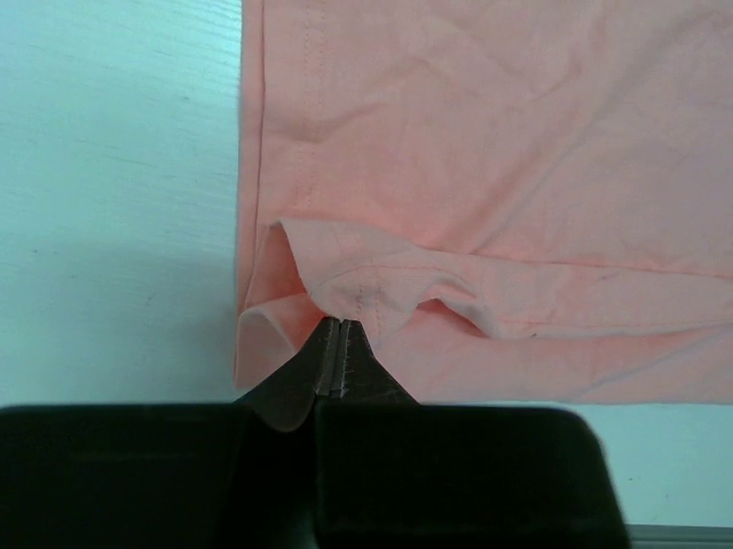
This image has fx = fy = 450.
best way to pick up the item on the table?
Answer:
Pinch a raised fold and lift gently.
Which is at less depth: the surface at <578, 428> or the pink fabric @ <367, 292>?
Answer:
the surface at <578, 428>
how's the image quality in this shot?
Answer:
It's a bit soft and grainy, with a greenish cast on the table and the gripper almost black.
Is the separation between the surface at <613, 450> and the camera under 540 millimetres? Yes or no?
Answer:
yes
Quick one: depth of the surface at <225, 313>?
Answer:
about 214 millimetres
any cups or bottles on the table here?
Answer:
No, there aren't any cups or bottles in view.
